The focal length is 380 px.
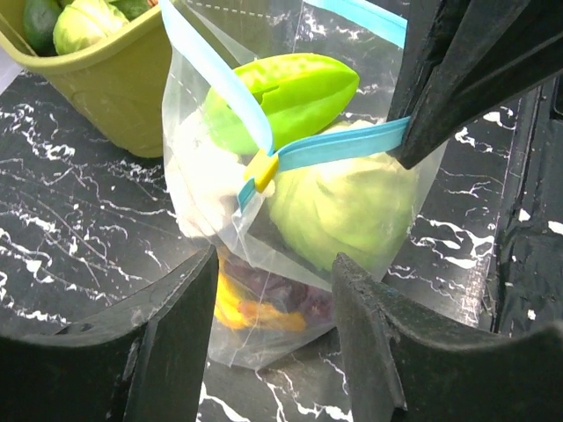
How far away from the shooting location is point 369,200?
8.25 inches

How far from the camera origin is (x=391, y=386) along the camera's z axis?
0.08 m

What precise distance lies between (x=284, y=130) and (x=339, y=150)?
0.08 m

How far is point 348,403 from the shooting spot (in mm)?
310

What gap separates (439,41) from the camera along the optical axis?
13.6cm

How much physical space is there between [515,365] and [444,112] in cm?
12.0

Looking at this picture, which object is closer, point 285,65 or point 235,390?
point 285,65

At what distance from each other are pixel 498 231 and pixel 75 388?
38.4 cm

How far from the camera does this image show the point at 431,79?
5.48 inches

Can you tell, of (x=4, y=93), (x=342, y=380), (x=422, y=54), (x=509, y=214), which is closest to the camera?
(x=422, y=54)

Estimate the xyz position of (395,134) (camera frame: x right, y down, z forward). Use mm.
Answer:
(47, -32, 157)

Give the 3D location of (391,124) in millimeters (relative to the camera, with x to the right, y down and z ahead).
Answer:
(44, -35, 154)

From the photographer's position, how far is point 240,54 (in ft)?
0.85

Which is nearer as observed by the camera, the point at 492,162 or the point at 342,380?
the point at 342,380

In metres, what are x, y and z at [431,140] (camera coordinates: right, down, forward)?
(0.060, -0.028, 0.152)

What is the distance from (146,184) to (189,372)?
366 millimetres

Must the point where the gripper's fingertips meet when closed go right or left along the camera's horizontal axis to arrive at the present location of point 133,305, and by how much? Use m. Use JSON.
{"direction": "left", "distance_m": 0.034}

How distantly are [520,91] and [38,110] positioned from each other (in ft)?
1.98

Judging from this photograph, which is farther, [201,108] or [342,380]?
[342,380]

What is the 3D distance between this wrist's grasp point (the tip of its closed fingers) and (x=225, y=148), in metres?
0.08

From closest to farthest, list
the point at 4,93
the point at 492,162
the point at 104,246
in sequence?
the point at 492,162 → the point at 104,246 → the point at 4,93

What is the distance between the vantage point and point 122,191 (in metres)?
0.45

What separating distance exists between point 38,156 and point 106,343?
0.54 m

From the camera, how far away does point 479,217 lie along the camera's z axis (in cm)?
36.6

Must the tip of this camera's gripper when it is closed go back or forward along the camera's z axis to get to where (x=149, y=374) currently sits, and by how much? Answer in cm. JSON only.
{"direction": "back", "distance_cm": 6.7}

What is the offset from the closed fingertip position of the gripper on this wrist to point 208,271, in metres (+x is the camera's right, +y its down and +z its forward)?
(-0.024, 0.003, -0.005)

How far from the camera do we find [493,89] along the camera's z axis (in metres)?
0.15
